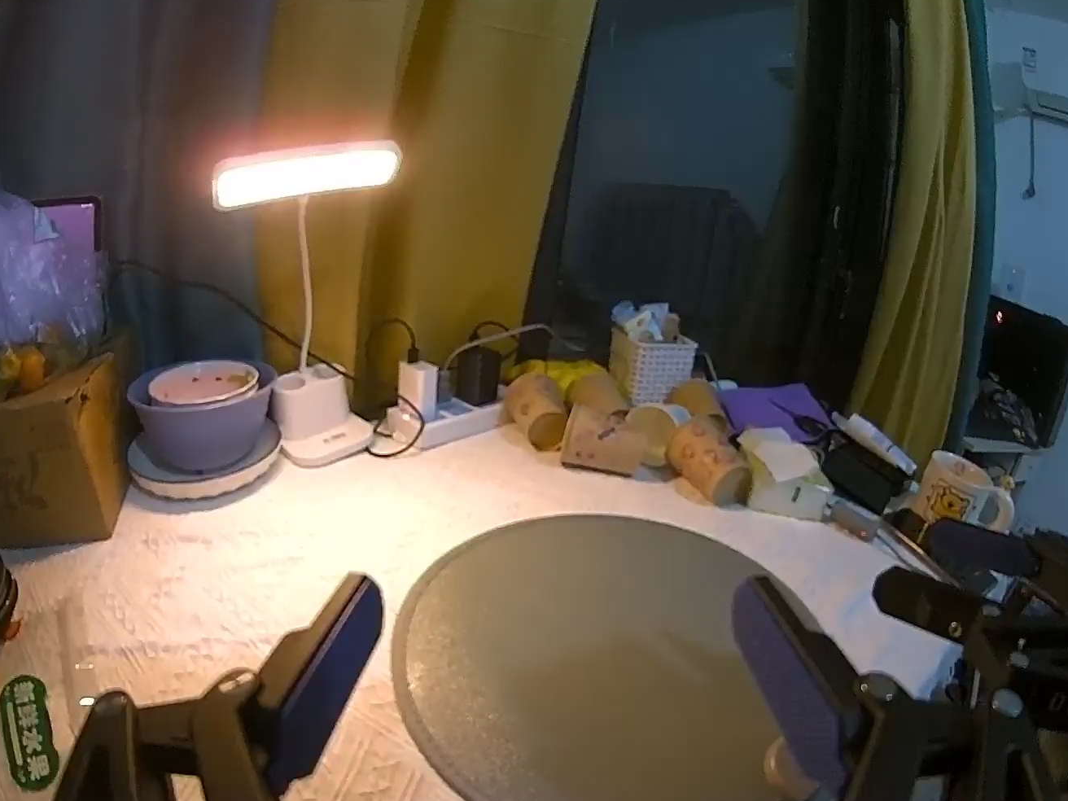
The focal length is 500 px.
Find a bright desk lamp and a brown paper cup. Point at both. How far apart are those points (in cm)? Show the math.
Bright desk lamp: pixel (310, 400), depth ≈ 49.2 cm
Brown paper cup: pixel (699, 451), depth ≈ 51.1 cm
Gap across the image ≈ 41.9 cm
Depth gap = 51.1 - 49.2 = 1.9 cm
Straight-line distance = √(gap across the image² + depth gap²) = √(41.9² + 1.9²) = 41.9 cm
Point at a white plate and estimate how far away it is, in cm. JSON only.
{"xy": [197, 381], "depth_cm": 43.7}
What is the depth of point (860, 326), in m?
1.05
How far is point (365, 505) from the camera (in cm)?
43.2
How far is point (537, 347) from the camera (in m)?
0.70
